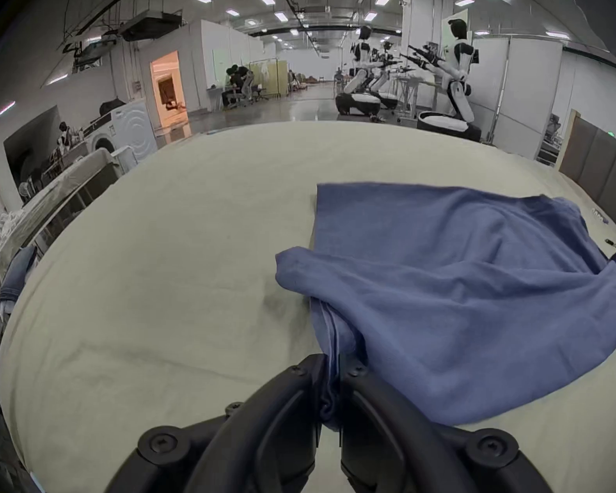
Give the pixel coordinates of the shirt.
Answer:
[442, 306]

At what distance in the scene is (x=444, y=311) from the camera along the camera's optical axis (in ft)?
0.520

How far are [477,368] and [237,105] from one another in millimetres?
7165

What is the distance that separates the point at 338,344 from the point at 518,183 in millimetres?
649

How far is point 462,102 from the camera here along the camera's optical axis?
5.450 ft

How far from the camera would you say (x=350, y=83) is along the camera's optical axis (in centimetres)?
293.6

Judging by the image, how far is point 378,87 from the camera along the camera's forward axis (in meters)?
3.796

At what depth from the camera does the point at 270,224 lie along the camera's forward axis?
28.4 cm

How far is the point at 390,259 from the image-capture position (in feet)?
0.710

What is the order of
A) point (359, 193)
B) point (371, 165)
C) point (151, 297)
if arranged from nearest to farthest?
point (151, 297) < point (359, 193) < point (371, 165)

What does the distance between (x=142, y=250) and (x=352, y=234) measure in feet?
0.984

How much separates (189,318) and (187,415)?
0.091 meters

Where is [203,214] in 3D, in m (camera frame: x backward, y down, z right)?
(-0.323, -0.051, -0.164)

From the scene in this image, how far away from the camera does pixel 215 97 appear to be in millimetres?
5312

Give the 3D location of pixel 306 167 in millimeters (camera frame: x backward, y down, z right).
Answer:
(-419, -154, -4)

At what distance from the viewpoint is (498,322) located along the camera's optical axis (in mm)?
145

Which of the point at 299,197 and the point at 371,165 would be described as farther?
the point at 371,165

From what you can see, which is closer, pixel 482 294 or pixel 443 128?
pixel 482 294
